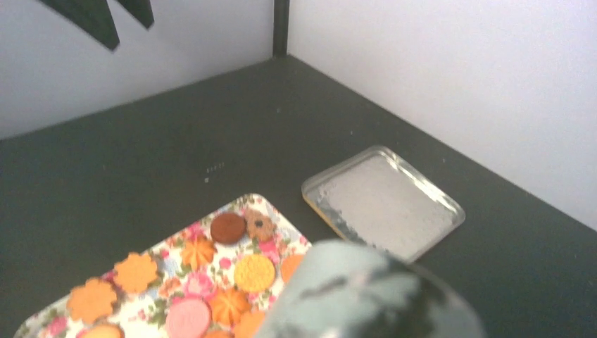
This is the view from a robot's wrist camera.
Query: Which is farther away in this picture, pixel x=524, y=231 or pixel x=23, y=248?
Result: Pixel x=524, y=231
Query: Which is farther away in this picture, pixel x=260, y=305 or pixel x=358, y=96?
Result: Pixel x=358, y=96
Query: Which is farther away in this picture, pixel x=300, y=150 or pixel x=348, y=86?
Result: Pixel x=348, y=86
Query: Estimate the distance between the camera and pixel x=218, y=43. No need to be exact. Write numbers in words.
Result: Seven hundred thirty-nine millimetres
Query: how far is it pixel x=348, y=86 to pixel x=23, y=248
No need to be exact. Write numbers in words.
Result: Six hundred sixty-four millimetres
